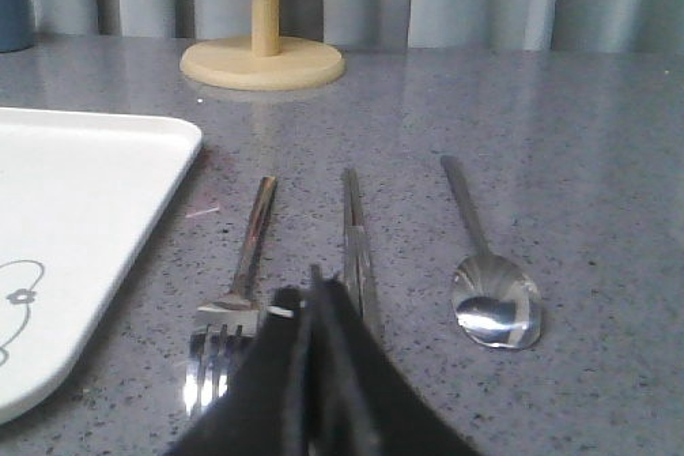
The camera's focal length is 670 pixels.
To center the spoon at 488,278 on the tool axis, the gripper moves 8 cm to the right and 9 cm down.
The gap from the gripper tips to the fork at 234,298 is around 16 cm.
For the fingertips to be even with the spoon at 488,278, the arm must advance 16 cm.
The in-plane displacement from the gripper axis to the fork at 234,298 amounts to 3 cm to the left and 8 cm down.
